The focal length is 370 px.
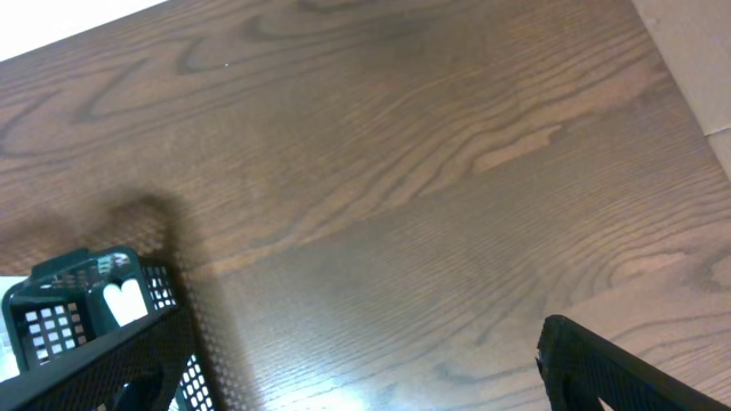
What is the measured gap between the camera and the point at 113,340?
0.244 ft

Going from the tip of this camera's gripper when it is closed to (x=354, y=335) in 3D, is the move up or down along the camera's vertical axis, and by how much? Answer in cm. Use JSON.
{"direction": "down", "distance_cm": 11.2}

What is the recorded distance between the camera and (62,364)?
0.214ft

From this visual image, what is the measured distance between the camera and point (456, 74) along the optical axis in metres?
0.451

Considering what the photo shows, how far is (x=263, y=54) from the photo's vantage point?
45.6 centimetres

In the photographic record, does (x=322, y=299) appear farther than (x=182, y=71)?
No

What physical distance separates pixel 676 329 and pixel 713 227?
0.126m

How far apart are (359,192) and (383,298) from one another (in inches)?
4.89

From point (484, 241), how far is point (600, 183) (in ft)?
0.507

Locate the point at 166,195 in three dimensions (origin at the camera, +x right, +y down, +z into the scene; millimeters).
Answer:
(-231, -9, 436)

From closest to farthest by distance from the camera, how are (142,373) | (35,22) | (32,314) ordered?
(142,373), (32,314), (35,22)

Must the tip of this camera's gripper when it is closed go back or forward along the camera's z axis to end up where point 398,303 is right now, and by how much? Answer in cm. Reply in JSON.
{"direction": "forward", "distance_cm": 32.3}

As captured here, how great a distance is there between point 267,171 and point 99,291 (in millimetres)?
228

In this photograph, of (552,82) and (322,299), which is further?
(552,82)

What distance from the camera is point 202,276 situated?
42.3 centimetres

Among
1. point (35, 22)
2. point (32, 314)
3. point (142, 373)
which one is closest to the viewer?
point (142, 373)

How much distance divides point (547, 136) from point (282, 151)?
316mm

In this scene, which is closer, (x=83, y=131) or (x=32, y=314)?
(x=32, y=314)

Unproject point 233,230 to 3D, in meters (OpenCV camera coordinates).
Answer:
(-0.149, 0.030, 0.430)

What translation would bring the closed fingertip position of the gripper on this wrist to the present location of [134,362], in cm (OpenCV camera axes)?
(-4.6, -0.3, -2.0)

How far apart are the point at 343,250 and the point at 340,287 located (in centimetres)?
4.1

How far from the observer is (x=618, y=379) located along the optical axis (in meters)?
0.068

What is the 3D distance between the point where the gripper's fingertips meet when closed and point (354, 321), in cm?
33.6

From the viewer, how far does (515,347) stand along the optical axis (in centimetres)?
41.0

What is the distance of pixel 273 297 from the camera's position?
0.420 m

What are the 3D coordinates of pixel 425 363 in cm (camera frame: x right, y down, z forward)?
(7.0, 17.7, 41.0)

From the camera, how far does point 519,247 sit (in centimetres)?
42.4
